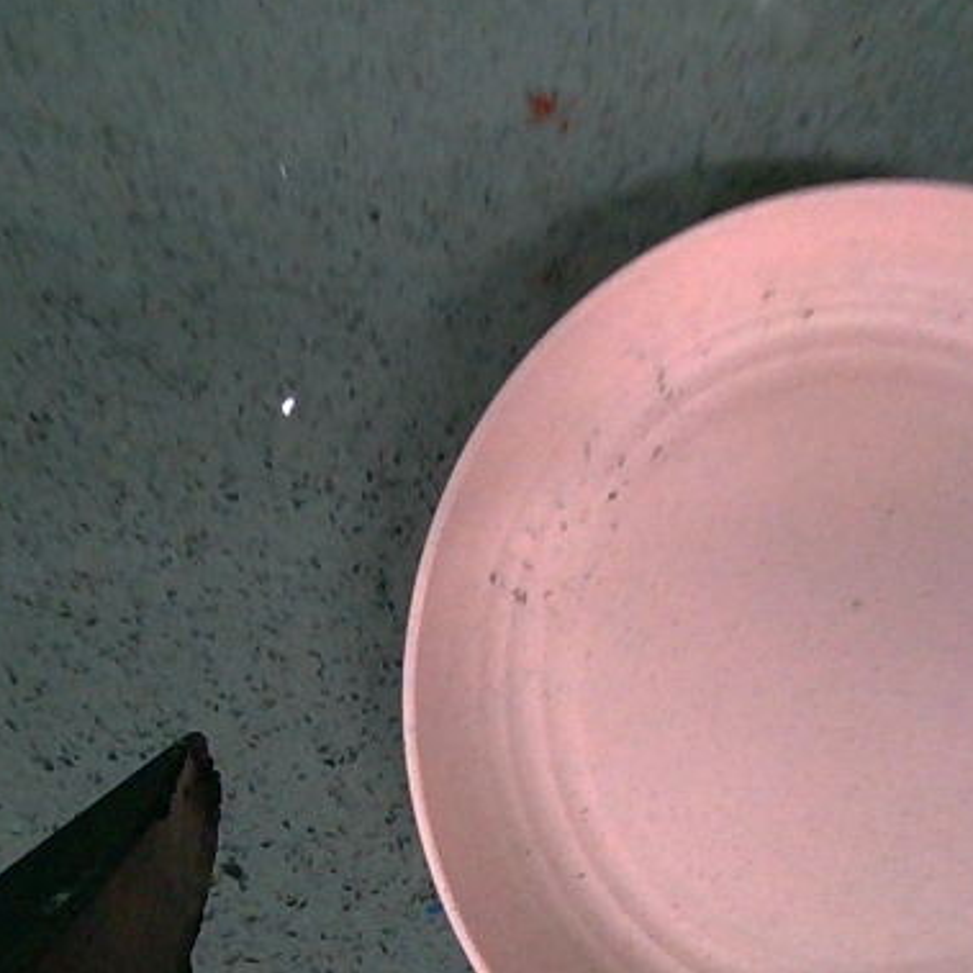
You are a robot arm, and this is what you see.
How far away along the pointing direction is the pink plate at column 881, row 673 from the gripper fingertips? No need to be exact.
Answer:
Still 12 centimeters.
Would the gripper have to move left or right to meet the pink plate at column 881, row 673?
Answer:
Pretty sure it's right.
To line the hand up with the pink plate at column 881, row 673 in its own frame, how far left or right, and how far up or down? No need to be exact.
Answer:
Move 7 centimeters right and 7 centimeters down.
